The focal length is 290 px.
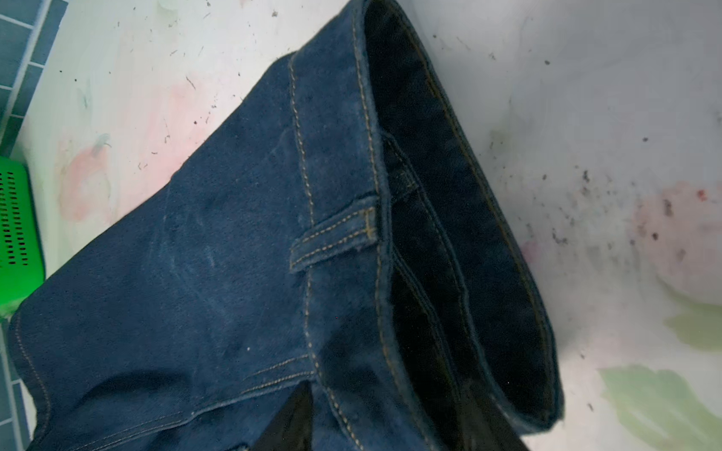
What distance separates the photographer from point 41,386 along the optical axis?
0.283 metres

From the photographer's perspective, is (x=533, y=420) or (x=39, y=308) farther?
(x=39, y=308)

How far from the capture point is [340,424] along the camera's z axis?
9.4 cm

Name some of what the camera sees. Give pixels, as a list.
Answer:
- waistband (409, 271)

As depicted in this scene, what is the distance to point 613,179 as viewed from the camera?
0.106m

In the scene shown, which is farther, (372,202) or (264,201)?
(264,201)

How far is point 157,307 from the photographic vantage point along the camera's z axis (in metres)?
0.236

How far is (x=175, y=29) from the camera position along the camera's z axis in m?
0.259

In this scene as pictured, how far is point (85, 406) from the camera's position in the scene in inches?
10.50

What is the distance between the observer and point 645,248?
102 mm

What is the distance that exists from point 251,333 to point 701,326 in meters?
0.208

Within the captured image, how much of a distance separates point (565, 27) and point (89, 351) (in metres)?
0.397

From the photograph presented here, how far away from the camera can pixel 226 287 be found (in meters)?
0.190

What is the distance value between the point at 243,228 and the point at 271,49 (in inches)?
4.61

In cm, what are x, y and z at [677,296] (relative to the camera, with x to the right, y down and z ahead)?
(11.6, 2.4, 9.7)

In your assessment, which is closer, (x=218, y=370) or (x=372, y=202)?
(x=372, y=202)

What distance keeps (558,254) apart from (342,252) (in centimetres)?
9.2

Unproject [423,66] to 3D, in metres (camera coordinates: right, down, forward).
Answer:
(0.031, -0.072, 0.137)
